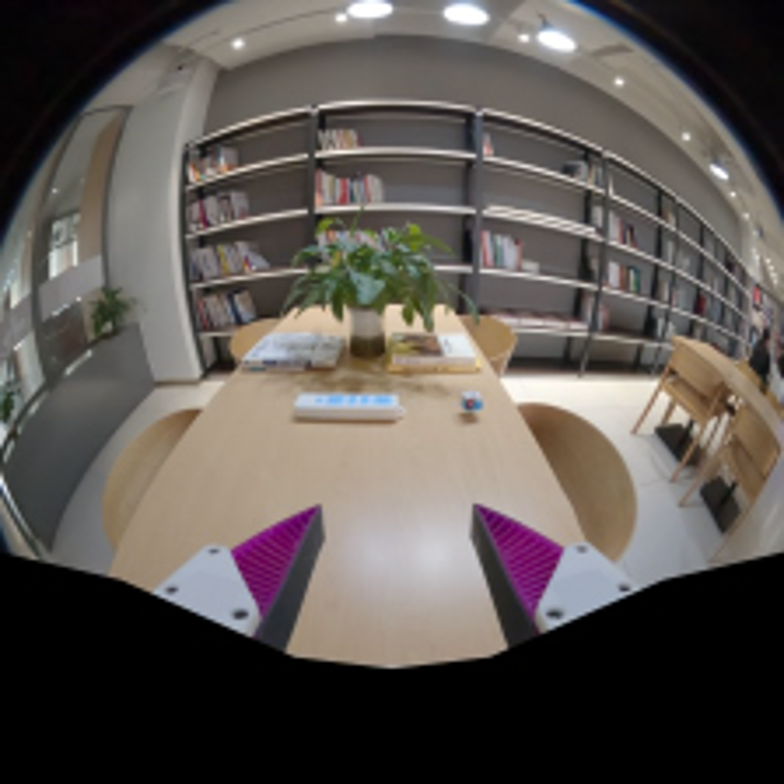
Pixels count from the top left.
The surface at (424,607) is 0.000 m above the tabletop.
